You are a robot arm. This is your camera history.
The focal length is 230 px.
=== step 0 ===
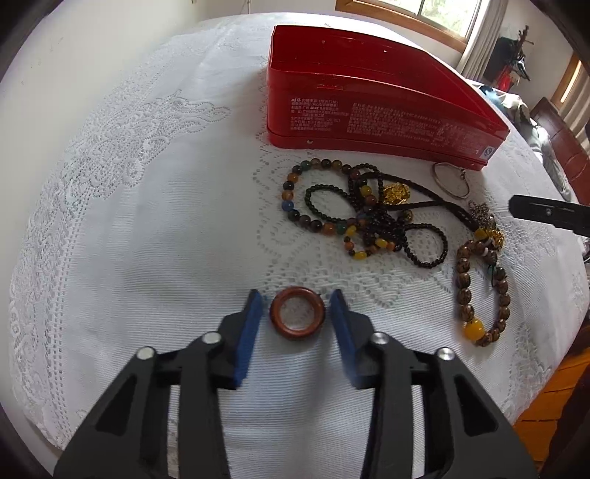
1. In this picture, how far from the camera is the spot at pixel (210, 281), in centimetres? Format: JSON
{"result_cm": 12.4}
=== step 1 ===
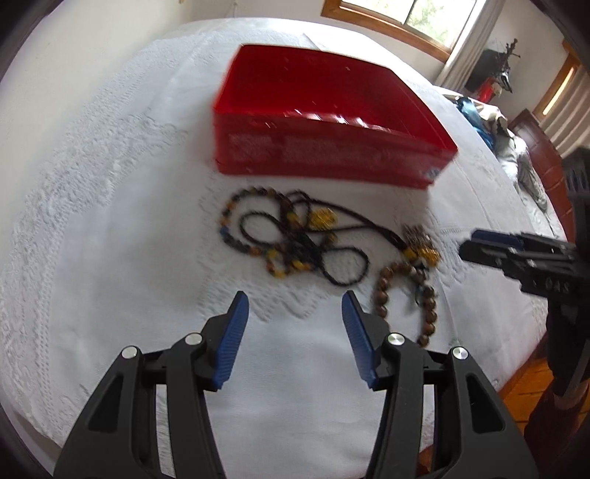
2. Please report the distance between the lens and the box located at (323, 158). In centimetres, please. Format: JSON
{"result_cm": 19.0}
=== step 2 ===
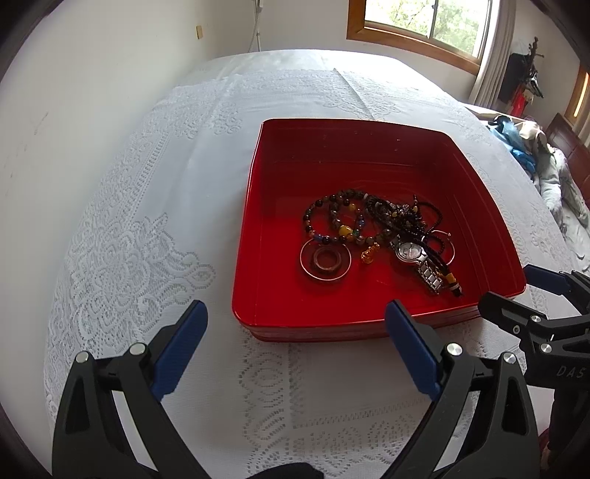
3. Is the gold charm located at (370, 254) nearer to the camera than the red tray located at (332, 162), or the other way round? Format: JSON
{"result": "gold charm"}
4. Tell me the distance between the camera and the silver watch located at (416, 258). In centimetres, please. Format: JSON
{"result_cm": 20.0}
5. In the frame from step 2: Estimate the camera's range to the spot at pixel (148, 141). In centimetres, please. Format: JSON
{"result_cm": 36.6}
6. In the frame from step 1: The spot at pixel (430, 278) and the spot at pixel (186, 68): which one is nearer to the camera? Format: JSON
{"result": "spot at pixel (430, 278)"}
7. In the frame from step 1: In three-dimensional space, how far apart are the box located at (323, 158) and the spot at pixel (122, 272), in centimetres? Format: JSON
{"result_cm": 19.7}
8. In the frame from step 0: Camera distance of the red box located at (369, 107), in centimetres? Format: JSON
{"result_cm": 13.8}
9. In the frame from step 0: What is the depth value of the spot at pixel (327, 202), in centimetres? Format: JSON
{"result_cm": 15.3}
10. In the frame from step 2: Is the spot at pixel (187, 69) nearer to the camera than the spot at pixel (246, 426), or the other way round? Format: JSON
{"result": "spot at pixel (246, 426)"}
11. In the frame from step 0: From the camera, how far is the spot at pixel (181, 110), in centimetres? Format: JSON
{"result_cm": 20.3}
